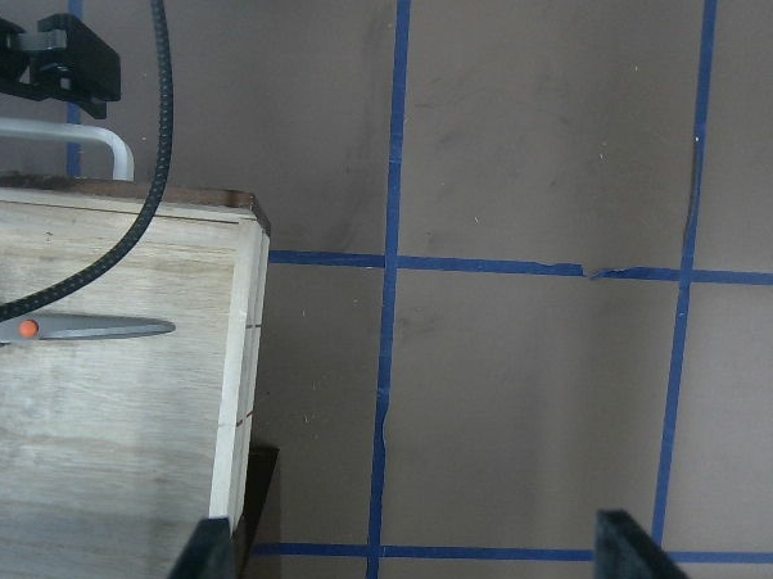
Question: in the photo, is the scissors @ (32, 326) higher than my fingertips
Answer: Yes.

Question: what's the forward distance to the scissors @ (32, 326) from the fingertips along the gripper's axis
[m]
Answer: That'd be 0.187 m.

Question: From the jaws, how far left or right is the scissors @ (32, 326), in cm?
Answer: That's 20.6 cm left.

